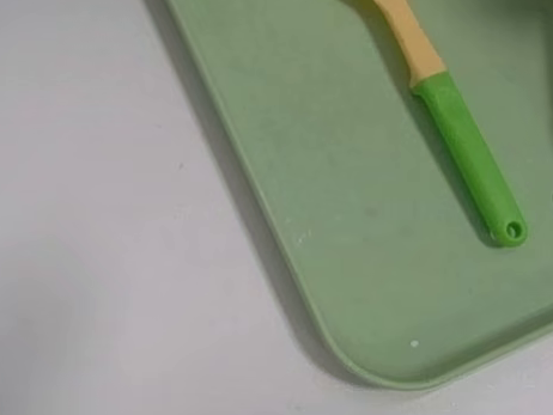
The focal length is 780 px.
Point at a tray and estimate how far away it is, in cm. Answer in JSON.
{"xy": [430, 300], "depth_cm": 30.2}
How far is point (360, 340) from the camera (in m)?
0.296
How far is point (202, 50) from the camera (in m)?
0.327
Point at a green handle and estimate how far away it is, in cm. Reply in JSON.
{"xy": [435, 87], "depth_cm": 31.3}
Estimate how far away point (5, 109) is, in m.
0.316
